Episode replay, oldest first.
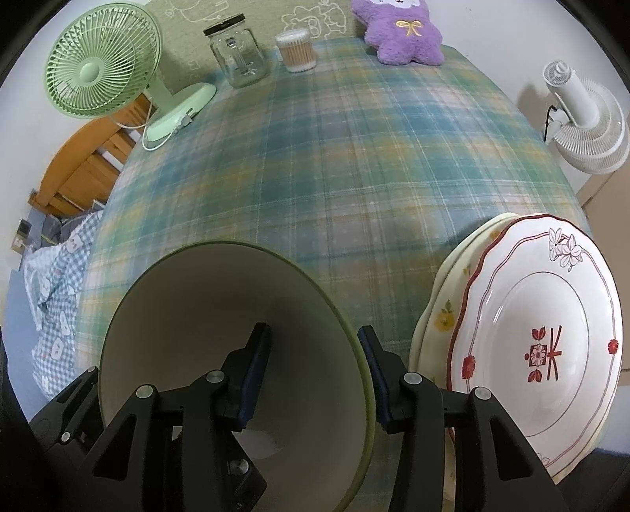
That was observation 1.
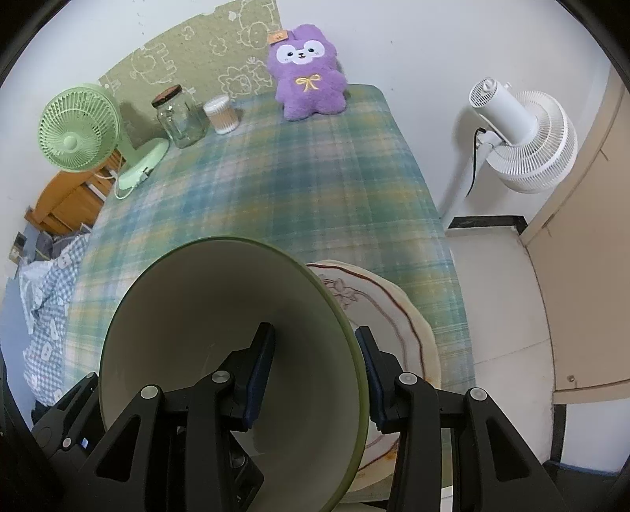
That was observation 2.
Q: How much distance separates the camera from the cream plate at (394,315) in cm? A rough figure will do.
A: Around 17 cm.
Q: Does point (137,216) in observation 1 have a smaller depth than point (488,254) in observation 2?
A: Yes.
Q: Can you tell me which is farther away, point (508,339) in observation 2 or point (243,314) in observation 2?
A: Point (508,339) in observation 2.
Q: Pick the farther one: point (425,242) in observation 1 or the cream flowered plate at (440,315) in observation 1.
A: Point (425,242) in observation 1.
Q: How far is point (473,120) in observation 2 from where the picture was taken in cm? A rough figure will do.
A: Around 49 cm.
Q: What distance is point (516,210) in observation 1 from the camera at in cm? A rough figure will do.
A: Around 16 cm.
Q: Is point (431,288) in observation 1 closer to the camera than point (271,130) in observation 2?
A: Yes.
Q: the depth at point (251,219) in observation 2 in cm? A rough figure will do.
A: Around 30 cm.
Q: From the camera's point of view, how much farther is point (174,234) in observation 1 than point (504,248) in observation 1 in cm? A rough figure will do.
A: Around 13 cm.
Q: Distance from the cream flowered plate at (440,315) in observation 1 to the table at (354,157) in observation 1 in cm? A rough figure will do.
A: Around 17 cm.
